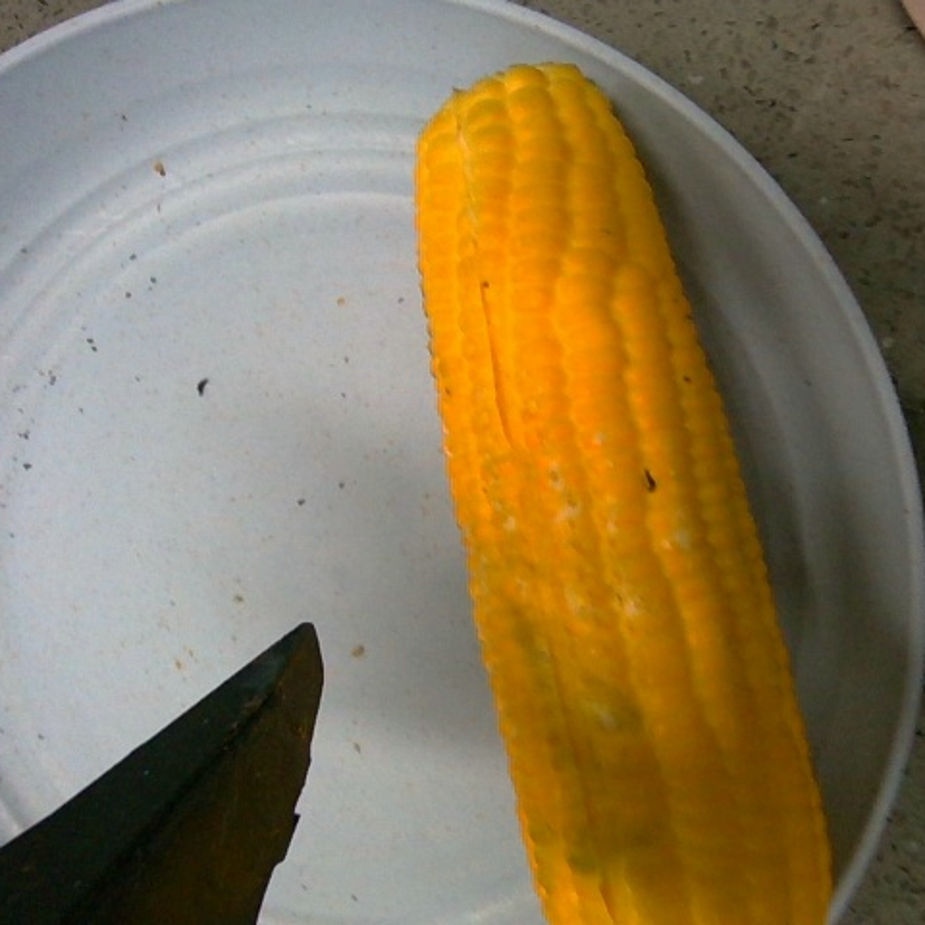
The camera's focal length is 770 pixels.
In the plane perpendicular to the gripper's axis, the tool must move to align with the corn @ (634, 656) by 2mm right and 8mm down.
